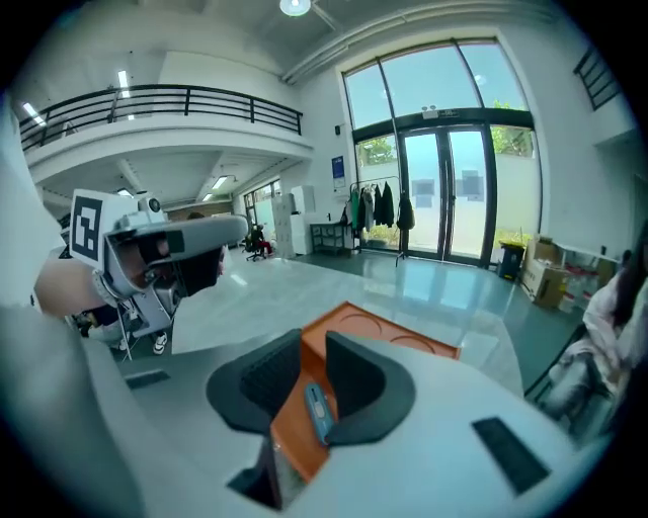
Find which of the box near (391, 338) and the surface at (423, 242) lies farther from the camera. Return JSON.
Answer: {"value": "surface at (423, 242)"}
Could you tell me how far apart the surface at (211, 212) and the surface at (207, 151) really are? In metres, please. Return JSON.
Answer: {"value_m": 4.06}
What's the distance from my viewpoint to the surface at (284, 173)? In metres, please. Return JSON.
Answer: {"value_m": 3.96}
How far is the surface at (287, 153) from me, looking through this camera? In metres, please. Return JSON.
Answer: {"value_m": 2.68}
Need depth of the surface at (207, 151) from the camera. In metres, please. Return JSON.
Answer: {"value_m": 2.18}
depth check: the surface at (256, 250) beyond the surface at (211, 212)? Return JSON.
Answer: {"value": false}
Tell me how far into the scene the surface at (370, 233) sits, measured from the camera. In metres, please. Return JSON.
Answer: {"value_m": 3.20}
How far is the box near (391, 338) from the surface at (370, 233)? In metres, please. Return JSON.
Answer: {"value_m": 3.24}
